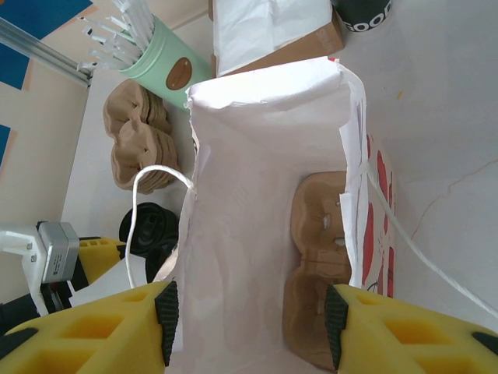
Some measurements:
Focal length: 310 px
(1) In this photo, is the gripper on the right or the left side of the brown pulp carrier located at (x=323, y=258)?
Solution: Left
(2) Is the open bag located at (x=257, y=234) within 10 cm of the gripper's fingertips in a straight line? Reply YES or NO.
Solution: NO
